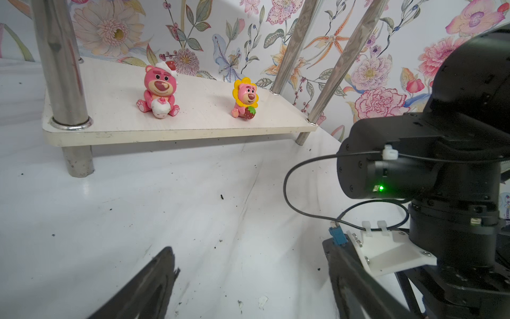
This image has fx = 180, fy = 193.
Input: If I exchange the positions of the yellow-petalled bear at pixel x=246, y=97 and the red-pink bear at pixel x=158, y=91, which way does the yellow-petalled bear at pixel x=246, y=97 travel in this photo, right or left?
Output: left
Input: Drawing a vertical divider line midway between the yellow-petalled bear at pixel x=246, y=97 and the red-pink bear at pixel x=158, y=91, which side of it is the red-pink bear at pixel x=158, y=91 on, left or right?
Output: left
